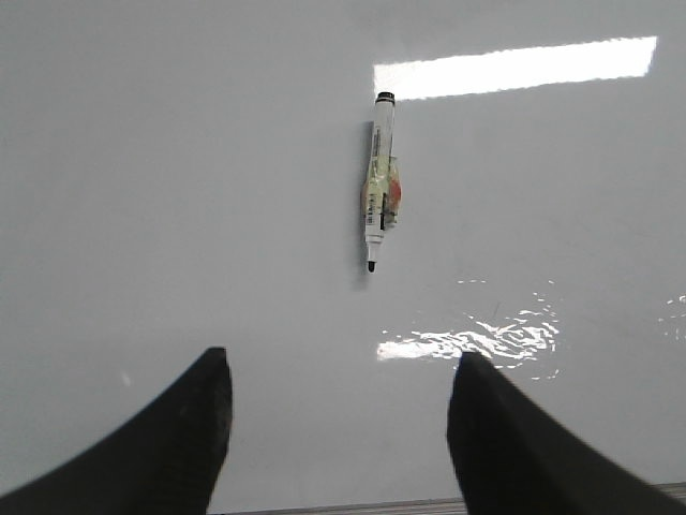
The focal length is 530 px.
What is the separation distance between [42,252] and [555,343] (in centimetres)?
38.5

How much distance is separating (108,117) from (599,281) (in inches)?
15.77

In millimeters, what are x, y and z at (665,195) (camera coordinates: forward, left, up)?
(412, -248, 31)

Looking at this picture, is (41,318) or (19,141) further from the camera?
(19,141)

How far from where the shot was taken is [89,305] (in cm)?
38.9

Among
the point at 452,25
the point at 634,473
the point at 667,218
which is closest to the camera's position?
the point at 634,473

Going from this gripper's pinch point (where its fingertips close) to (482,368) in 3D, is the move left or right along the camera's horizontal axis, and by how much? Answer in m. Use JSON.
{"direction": "right", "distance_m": 0.027}

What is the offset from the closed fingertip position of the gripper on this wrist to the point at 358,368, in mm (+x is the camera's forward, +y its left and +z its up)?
(266, -11, -63)

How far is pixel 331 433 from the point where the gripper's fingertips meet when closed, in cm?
27.7

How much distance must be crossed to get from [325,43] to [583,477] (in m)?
0.42

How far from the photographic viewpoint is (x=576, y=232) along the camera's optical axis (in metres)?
0.41

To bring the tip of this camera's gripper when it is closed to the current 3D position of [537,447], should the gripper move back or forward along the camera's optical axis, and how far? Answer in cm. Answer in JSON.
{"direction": "back", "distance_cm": 3.8}

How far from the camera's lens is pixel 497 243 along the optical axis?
405mm

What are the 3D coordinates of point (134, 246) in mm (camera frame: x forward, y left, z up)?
(400, 157, -8)

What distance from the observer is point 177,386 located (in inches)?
3.58

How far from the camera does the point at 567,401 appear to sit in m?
0.38

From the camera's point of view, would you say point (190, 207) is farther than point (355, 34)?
No

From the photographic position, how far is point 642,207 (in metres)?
0.41

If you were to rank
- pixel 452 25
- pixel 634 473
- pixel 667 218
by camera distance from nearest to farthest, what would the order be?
pixel 634 473
pixel 667 218
pixel 452 25

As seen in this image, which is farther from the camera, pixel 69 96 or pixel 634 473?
pixel 69 96

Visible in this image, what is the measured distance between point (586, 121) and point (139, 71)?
36.3 centimetres

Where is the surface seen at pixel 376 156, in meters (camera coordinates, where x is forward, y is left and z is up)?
(0.395, -0.025, 0.060)

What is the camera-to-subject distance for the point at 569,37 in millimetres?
438

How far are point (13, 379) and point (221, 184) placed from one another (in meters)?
0.20

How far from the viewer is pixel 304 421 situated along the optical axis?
37.4 centimetres

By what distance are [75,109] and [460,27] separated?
320mm

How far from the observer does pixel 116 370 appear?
0.38 meters
